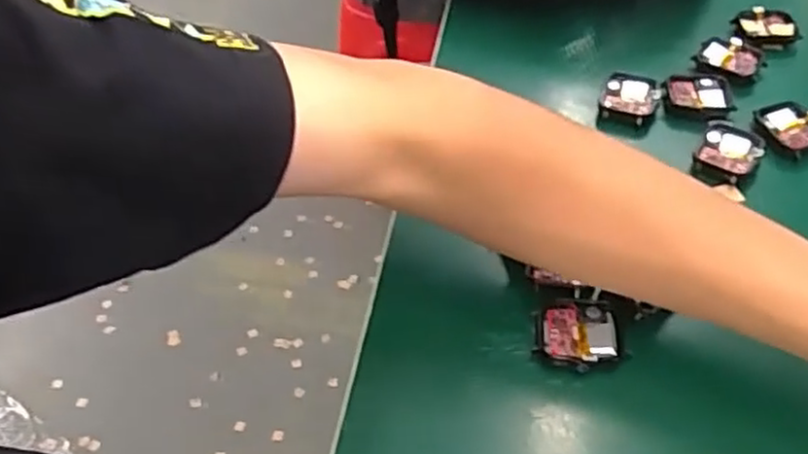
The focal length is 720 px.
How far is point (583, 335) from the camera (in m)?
0.364
